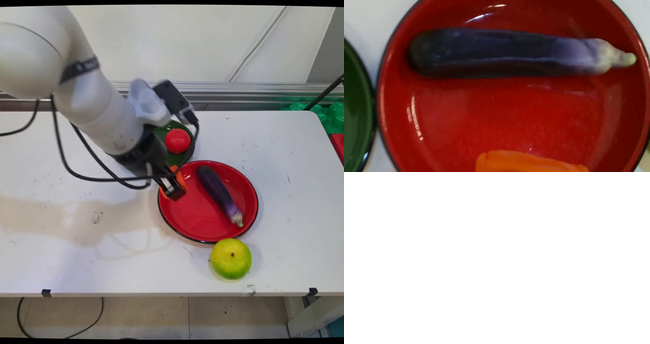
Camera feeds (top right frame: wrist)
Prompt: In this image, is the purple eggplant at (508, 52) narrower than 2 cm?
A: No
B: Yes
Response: A

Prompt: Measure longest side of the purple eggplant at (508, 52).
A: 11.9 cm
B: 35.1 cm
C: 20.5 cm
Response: C

